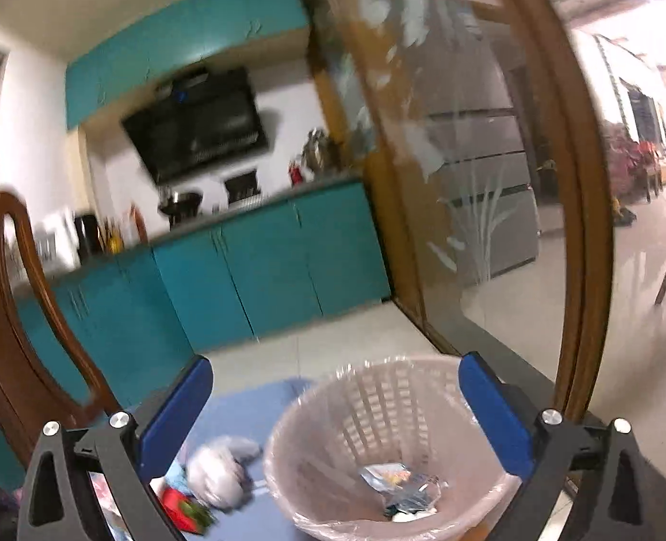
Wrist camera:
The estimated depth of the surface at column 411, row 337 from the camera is 1.31 meters.
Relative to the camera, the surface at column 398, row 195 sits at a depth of 1.16 meters.
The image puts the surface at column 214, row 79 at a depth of 1.40 meters.
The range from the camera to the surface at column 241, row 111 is 1.62 meters.
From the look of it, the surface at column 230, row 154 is 1.82 meters from the camera.
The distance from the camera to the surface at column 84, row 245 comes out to 1.10 meters.
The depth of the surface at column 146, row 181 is 1.80 meters.
